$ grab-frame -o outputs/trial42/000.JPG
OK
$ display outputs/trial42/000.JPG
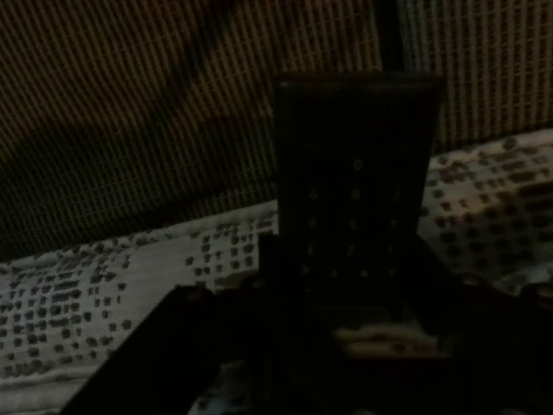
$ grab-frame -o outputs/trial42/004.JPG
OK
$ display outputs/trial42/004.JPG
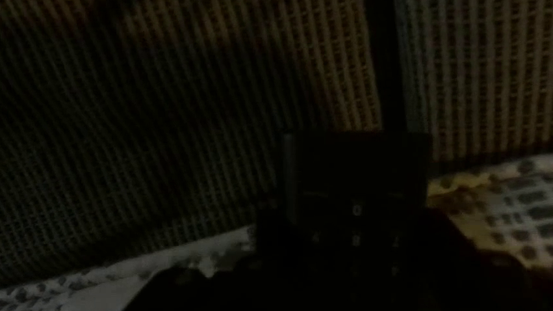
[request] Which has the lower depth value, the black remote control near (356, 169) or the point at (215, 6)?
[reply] The black remote control near (356, 169).
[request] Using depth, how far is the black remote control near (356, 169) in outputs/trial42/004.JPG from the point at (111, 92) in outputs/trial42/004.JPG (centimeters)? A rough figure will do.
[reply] About 11 centimetres.
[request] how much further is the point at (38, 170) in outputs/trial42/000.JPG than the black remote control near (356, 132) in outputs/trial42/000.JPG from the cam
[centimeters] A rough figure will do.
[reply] About 14 centimetres.
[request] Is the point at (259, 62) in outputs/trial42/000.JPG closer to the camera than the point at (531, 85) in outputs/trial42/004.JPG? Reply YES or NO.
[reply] NO.
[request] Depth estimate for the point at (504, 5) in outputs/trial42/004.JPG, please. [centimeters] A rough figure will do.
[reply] About 17 centimetres.
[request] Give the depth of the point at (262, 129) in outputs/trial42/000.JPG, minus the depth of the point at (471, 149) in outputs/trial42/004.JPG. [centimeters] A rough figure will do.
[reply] 5 centimetres.
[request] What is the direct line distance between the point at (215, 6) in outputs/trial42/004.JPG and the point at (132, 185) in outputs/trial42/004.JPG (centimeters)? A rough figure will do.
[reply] About 9 centimetres.
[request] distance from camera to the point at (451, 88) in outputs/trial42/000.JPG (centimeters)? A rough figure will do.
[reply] About 21 centimetres.
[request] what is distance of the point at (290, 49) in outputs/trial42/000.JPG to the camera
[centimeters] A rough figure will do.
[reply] About 22 centimetres.
